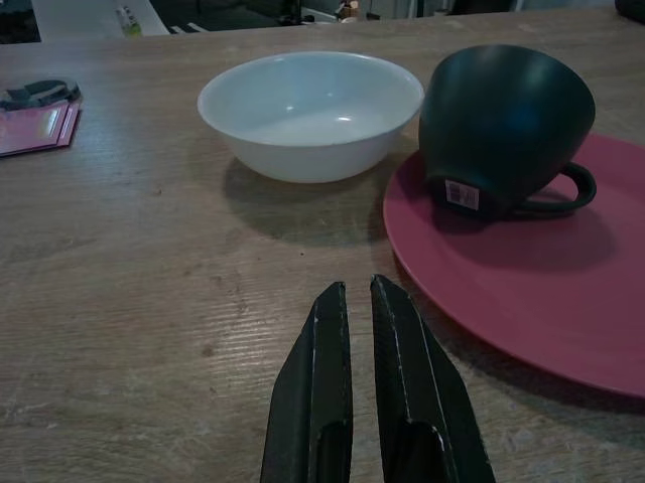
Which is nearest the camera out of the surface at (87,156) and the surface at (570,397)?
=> the surface at (570,397)
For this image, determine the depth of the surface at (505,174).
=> 0.203 meters
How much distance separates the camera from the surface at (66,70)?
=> 0.470 meters
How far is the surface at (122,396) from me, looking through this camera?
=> 0.169 meters
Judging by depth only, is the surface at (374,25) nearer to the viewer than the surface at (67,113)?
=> no
